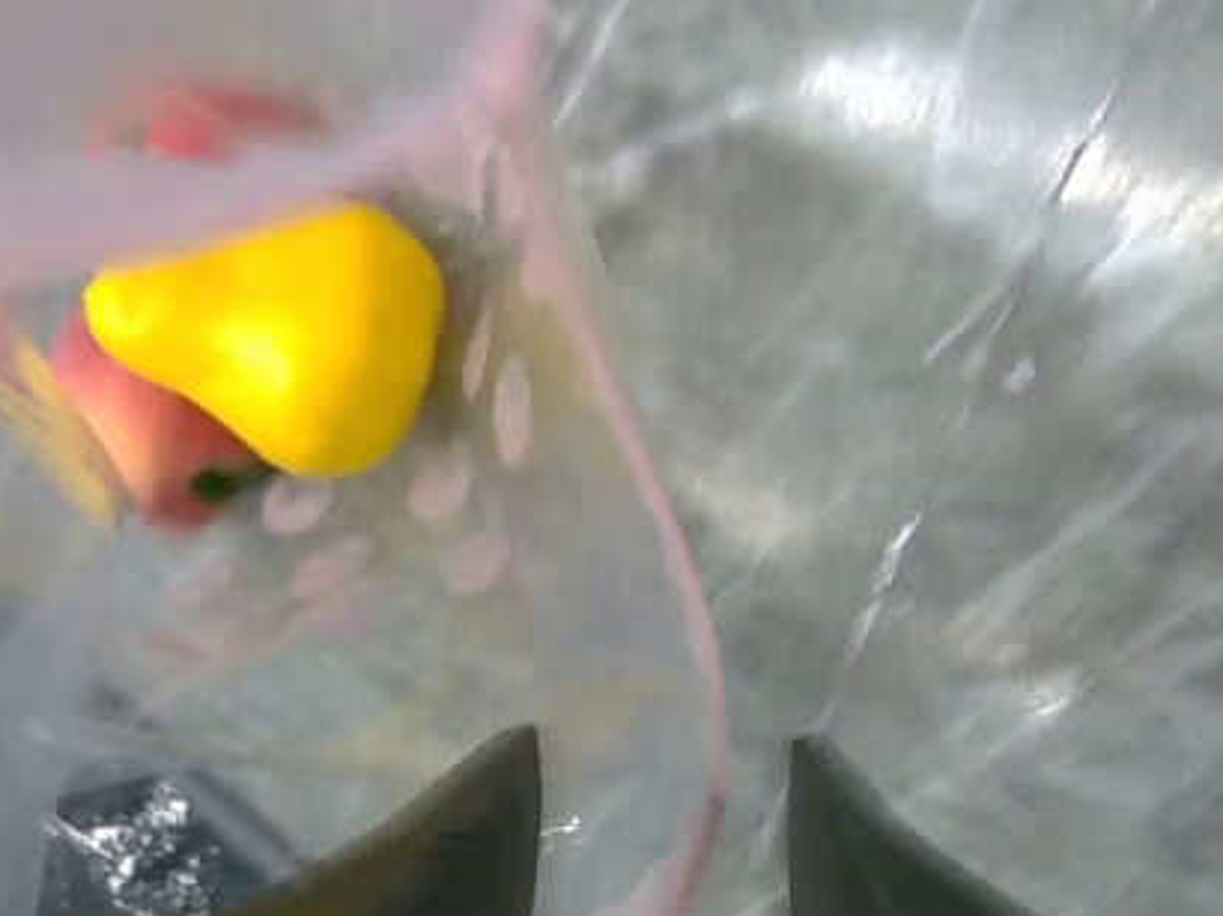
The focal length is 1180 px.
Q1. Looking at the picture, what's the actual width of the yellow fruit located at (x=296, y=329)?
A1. Around 3.1 inches, I'd say.

